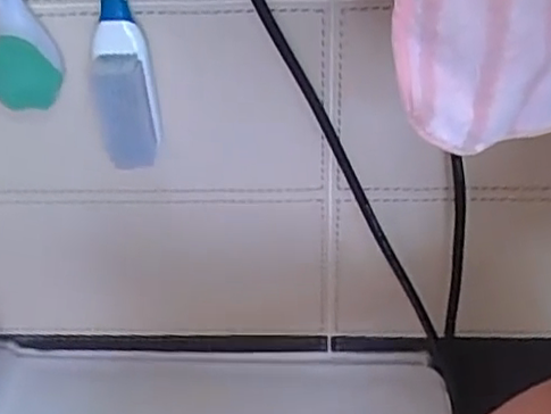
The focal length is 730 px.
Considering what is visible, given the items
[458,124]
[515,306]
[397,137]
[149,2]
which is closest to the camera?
[458,124]

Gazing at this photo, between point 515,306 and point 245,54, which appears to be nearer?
point 245,54

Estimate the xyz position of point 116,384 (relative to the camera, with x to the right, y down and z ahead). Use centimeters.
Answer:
(-13.6, 15.1, 63.8)

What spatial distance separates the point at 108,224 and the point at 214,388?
0.171m

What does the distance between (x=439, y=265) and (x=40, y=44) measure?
13.31 inches

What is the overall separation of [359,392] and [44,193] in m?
0.294

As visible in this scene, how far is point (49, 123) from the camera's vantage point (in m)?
0.501

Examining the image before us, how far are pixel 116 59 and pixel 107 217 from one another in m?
0.155

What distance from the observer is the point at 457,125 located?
0.294 m

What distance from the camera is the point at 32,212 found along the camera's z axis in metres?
0.559

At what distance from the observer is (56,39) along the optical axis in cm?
46.1

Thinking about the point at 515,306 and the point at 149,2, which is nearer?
the point at 149,2

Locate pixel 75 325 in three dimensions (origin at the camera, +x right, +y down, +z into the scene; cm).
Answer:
(-17.2, 10.2, 63.8)

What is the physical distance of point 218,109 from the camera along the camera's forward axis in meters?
0.502

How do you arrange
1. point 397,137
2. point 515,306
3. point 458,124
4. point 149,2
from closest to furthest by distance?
point 458,124
point 149,2
point 397,137
point 515,306

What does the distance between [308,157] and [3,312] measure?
30.1 cm

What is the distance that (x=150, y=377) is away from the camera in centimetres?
63.9

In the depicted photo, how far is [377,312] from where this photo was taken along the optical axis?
0.621m

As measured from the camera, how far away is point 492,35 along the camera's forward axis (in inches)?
10.10

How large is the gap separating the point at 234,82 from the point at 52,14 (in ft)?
0.409

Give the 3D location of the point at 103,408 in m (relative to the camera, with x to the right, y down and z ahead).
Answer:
(-0.144, 0.168, 0.625)

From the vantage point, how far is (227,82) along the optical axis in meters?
0.489

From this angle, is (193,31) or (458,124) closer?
(458,124)
